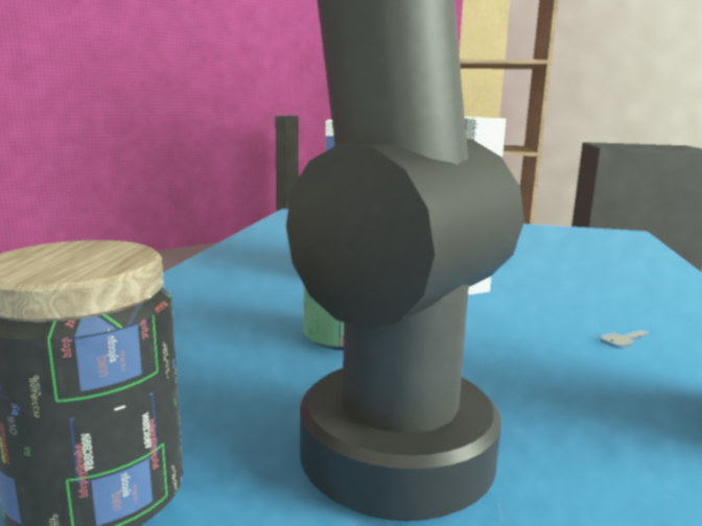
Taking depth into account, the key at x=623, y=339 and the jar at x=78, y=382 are 16.3 inches apart.
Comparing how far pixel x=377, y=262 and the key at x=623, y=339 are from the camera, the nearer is pixel x=377, y=262.
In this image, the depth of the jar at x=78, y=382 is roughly 8.7 inches.
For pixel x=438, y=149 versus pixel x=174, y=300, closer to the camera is pixel x=438, y=149.
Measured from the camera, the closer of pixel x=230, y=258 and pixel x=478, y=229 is pixel x=478, y=229.
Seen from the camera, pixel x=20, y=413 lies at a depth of 8.7 inches.
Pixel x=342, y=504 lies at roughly 10.6 inches from the camera.
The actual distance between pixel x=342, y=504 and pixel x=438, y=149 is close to 6.7 inches.
